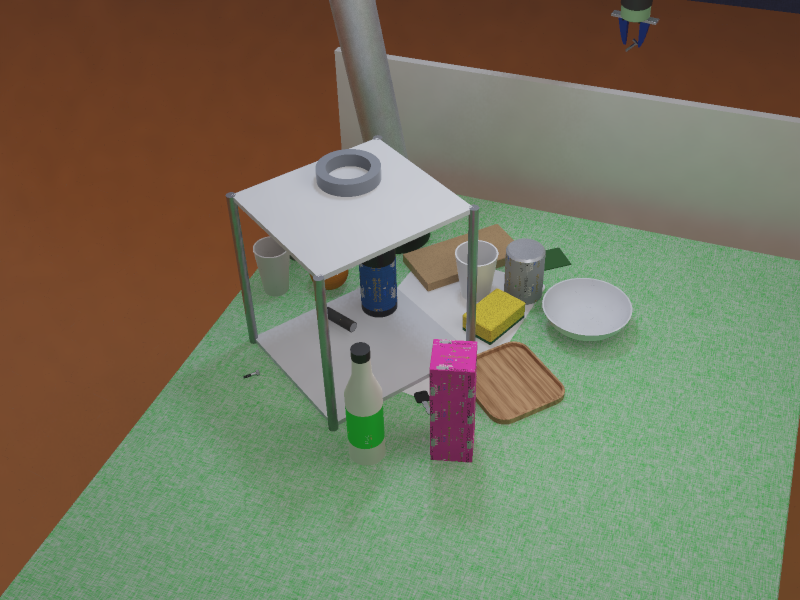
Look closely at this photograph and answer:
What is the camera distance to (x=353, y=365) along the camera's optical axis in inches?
60.31

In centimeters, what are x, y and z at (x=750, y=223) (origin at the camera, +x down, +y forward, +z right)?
(-15.8, 209.7, 72.5)

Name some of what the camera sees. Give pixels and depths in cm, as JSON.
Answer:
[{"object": "bottle", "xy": [379, 285], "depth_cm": 186.3}, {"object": "battery", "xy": [341, 320], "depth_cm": 188.1}]

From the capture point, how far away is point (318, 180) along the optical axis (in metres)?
1.678

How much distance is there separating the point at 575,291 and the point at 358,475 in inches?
22.93

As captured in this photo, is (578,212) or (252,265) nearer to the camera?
(578,212)

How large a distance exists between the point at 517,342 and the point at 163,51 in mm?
2818

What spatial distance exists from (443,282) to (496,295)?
0.125 m

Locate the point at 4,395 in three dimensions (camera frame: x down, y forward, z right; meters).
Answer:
(0.250, 2.654, -1.035)

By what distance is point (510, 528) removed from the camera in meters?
1.546

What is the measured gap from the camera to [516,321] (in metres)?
1.900

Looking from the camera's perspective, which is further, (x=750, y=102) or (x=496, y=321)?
(x=750, y=102)

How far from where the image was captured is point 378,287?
73.45 inches

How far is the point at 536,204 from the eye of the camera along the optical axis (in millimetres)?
2264

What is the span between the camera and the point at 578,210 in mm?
2233

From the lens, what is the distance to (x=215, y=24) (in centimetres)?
434.1

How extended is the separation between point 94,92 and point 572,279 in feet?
8.527

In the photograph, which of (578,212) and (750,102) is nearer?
(578,212)
